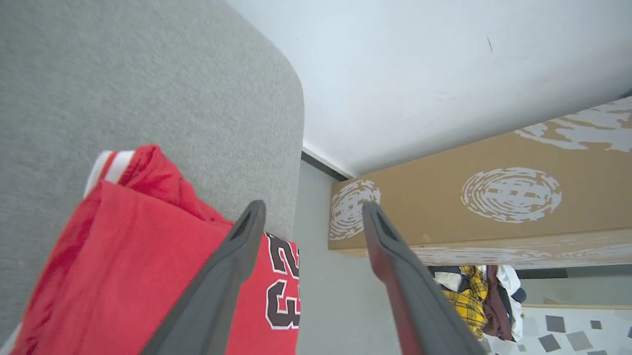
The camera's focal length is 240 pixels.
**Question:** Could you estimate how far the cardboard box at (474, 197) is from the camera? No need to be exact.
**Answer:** Estimated at 21 in.

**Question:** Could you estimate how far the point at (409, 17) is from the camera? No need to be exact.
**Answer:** Estimated at 16 in.

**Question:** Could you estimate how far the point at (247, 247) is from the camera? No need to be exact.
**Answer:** Estimated at 3 in.

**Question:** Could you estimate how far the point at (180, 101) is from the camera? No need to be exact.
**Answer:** Estimated at 8 in.

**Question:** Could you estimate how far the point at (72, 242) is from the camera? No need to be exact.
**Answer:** Estimated at 4 in.

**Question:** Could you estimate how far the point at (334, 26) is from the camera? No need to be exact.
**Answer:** Estimated at 17 in.

